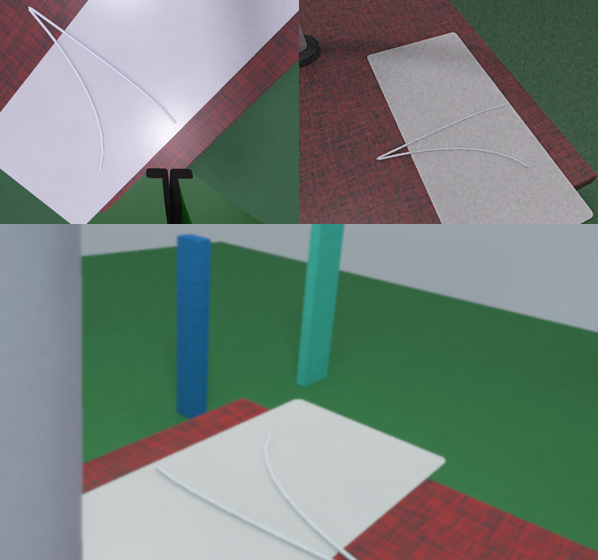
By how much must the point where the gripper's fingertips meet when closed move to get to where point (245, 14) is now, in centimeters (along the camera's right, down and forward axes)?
(11.8, -15.8, 26.4)

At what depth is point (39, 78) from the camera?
1.353 feet

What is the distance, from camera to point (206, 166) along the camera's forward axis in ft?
4.406

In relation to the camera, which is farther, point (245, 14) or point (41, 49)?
point (41, 49)

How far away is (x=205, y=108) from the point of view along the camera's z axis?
16.20 inches

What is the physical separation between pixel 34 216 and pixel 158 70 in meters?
1.346

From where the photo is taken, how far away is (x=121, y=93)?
412 millimetres

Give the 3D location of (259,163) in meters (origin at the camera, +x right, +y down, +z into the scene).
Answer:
(0.506, 0.236, 1.325)

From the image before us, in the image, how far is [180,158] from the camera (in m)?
0.432

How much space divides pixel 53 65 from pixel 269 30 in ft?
0.975

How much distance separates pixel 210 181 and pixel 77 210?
99.8cm

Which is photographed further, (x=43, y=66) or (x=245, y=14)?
(x=43, y=66)

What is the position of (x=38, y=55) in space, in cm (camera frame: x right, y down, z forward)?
(-15.6, -7.9, 40.6)

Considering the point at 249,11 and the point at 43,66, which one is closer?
the point at 249,11

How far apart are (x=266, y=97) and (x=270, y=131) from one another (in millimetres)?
158

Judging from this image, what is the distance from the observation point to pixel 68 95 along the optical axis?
0.416 m

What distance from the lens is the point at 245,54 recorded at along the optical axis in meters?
0.390

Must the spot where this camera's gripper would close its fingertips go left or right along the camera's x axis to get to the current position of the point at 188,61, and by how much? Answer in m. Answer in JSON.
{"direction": "right", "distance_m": 0.047}

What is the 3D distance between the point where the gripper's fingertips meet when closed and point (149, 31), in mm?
309

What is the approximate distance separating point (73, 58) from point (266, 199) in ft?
4.152

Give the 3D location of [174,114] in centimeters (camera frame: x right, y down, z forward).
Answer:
(3.7, 0.4, 41.5)

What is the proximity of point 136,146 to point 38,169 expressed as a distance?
6.26 inches

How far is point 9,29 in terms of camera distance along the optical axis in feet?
1.308

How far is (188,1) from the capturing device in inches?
14.84
